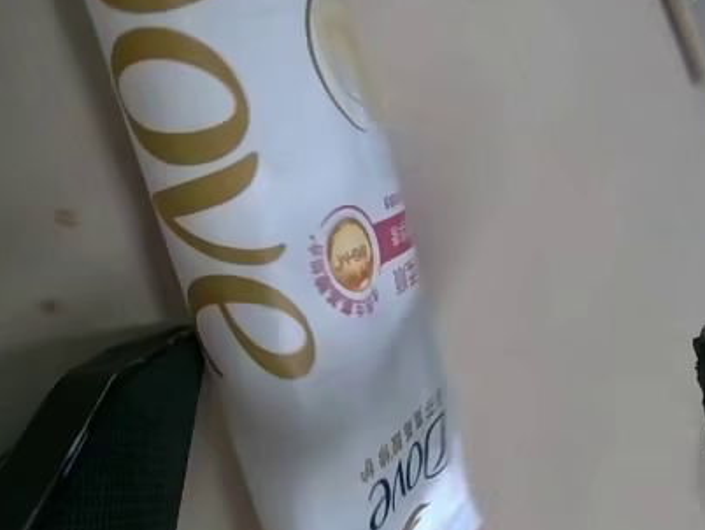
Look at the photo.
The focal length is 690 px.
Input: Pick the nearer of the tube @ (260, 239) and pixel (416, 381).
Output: the tube @ (260, 239)
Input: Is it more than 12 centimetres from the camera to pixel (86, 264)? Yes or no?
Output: no
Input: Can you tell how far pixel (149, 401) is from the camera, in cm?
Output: about 8.0 centimetres
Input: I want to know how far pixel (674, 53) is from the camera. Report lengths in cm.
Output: about 38.8 centimetres
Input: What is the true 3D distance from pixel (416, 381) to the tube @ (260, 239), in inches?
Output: about 1.5 inches
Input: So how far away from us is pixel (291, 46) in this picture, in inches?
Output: about 3.5 inches
